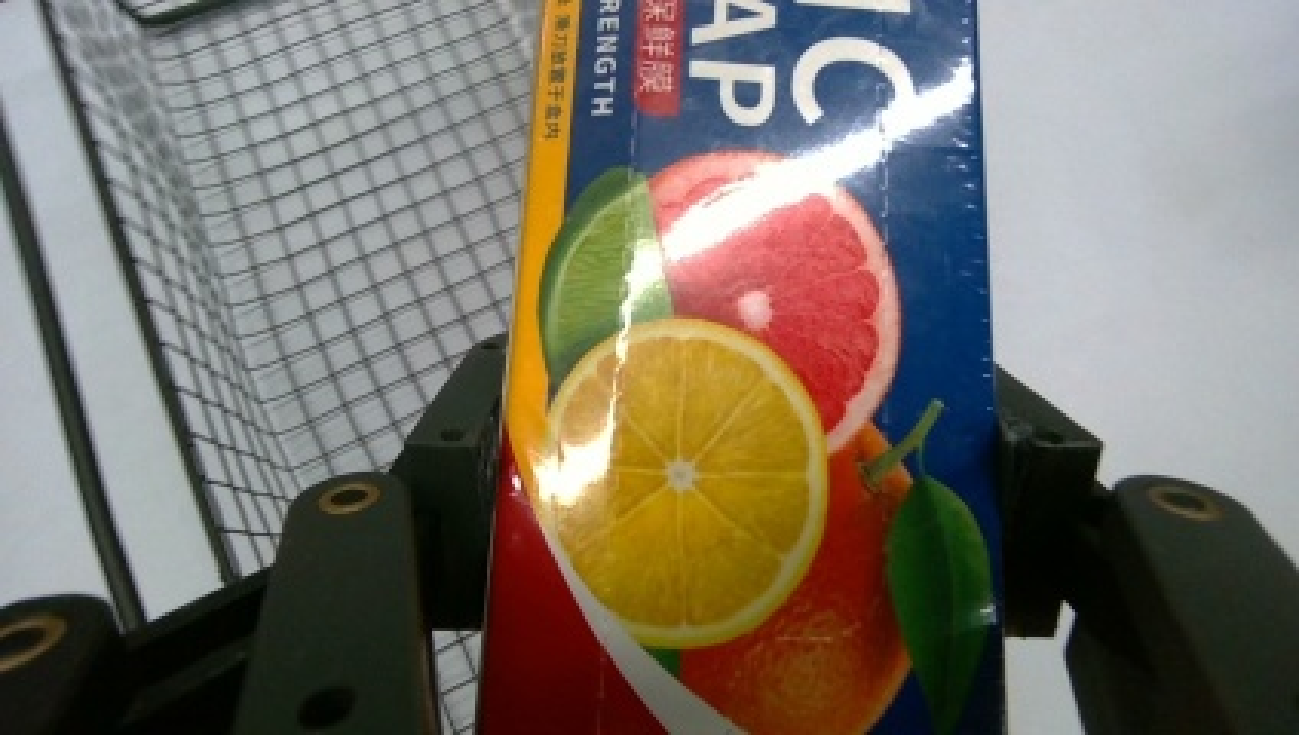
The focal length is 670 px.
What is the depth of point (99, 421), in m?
0.25
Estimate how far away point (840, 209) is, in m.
0.08
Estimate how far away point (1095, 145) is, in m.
0.29
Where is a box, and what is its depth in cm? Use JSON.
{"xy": [746, 574], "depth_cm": 7.0}
